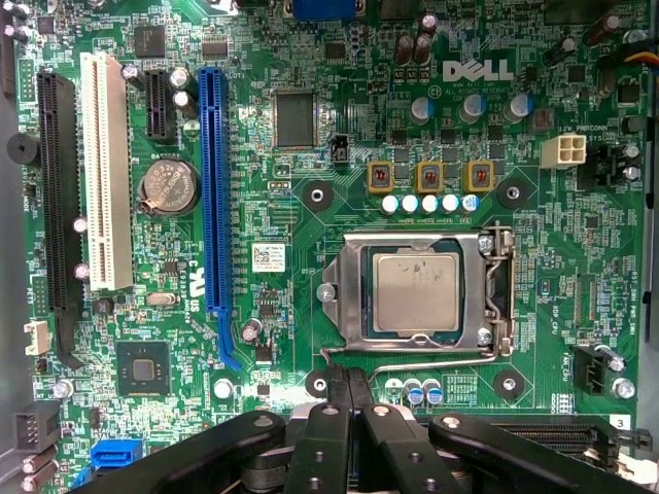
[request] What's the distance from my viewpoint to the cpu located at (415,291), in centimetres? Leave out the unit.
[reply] 15.4
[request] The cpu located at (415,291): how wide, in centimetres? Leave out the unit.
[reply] 3.2
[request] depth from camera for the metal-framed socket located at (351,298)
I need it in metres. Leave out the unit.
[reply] 0.158
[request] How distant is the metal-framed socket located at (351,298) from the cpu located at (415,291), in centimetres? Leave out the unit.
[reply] 2.4
